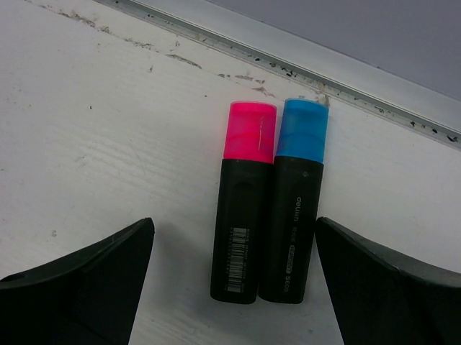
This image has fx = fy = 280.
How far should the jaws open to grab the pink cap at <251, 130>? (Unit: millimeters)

26 mm

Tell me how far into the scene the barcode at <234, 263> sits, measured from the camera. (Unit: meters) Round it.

0.14 m

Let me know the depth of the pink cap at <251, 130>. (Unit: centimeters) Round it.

15 cm

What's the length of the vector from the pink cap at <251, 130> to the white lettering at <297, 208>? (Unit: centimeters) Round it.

5 cm

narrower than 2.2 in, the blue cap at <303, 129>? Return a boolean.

True

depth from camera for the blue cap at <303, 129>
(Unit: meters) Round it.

0.15 m

